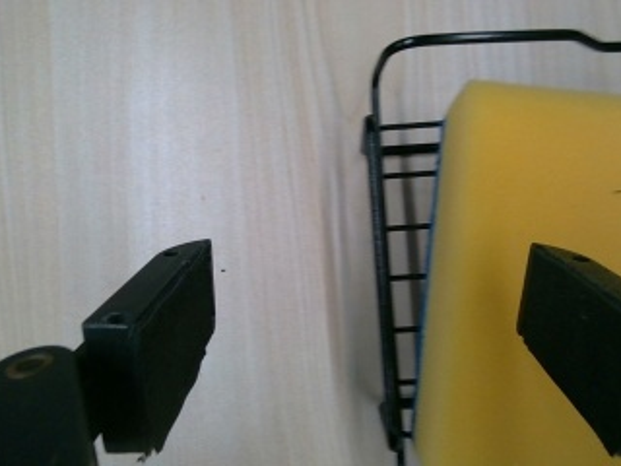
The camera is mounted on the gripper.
### which is nearer, pixel x=204, y=61 or the sponge seen at x=557, y=167
(A) pixel x=204, y=61 (B) the sponge seen at x=557, y=167
(B) the sponge seen at x=557, y=167

### Given 4.7 centimetres, is pixel x=484, y=321 nearer the camera than that?
(A) Yes (B) No
(B) No

### Taking depth into account, what's the distance between the sponge seen at x=557, y=167 and pixel x=340, y=94?
(A) 10 centimetres (B) 92 centimetres (C) 44 centimetres (D) 21 centimetres
(A) 10 centimetres

### Find the depth of pixel x=340, y=94.
(A) 13 centimetres (B) 18 centimetres
(B) 18 centimetres

### distance camera pixel x=237, y=265
(A) 18 centimetres (B) 9 centimetres (C) 5 centimetres
(A) 18 centimetres

### What's the depth to pixel x=402, y=78?
(A) 10 centimetres (B) 18 centimetres
(B) 18 centimetres

### How far away from the viewer does pixel x=441, y=113 sit?
(A) 18 centimetres (B) 4 centimetres (C) 2 centimetres (D) 9 centimetres
(A) 18 centimetres

